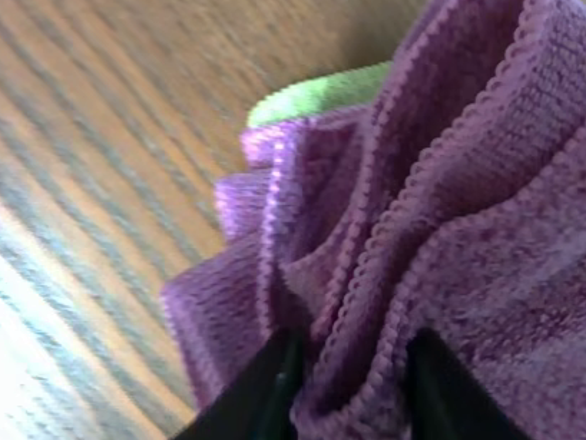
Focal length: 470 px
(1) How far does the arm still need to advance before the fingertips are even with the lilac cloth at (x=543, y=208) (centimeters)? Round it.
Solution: Roughly 1 centimeter.
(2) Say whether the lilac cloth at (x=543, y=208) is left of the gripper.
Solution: No.
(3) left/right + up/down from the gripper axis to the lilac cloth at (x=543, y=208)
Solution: It's 0.040 m to the right and 0.027 m up.
